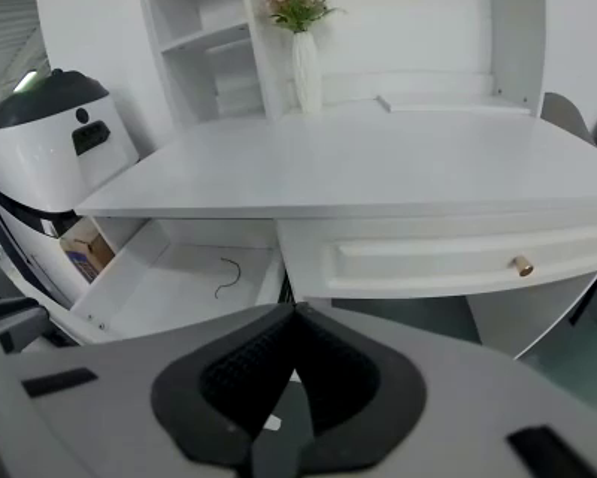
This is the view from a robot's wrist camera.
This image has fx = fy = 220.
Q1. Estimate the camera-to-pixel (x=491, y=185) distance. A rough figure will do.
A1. 0.20 meters.

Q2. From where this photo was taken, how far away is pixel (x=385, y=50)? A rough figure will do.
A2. 0.52 meters.

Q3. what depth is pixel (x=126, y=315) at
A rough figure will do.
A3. 0.38 meters.

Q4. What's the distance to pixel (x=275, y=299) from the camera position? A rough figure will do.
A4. 0.31 meters.

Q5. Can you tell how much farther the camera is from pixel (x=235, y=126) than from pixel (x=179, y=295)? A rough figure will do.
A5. 0.13 meters.

